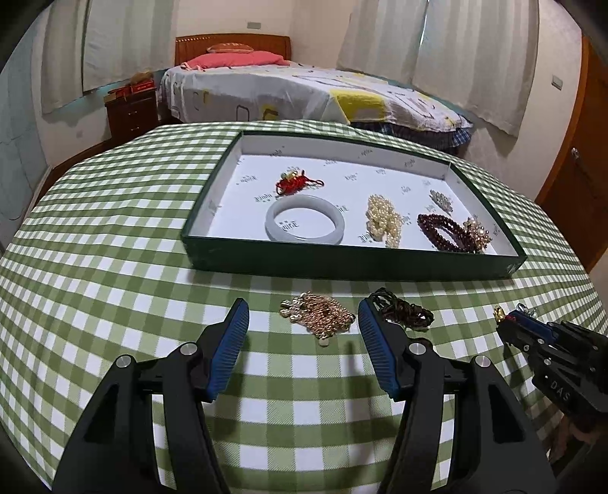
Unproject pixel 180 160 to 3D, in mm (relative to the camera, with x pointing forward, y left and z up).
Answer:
(282, 174, 119)

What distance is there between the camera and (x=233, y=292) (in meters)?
0.15

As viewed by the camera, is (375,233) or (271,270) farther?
(375,233)

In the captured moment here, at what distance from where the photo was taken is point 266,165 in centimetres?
28.0

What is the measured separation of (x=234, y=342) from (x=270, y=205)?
0.509ft

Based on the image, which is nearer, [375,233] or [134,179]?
[375,233]

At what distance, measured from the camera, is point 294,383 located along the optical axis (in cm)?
11.6

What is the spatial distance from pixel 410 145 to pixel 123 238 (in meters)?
0.60

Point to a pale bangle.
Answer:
(304, 222)

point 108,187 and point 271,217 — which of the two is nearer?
point 271,217

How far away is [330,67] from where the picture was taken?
1858 millimetres

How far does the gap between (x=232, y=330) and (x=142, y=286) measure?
0.347ft

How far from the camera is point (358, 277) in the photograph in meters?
0.17

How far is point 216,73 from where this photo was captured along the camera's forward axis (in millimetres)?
847

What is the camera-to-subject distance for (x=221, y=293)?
152 mm

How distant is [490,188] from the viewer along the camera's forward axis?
37.3cm

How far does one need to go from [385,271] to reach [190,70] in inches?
78.42

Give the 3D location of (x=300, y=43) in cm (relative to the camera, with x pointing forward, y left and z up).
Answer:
(194.1, 5.3, 230.0)

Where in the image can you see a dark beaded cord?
(402, 309)

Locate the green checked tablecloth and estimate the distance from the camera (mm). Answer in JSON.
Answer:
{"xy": [114, 243], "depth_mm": 167}
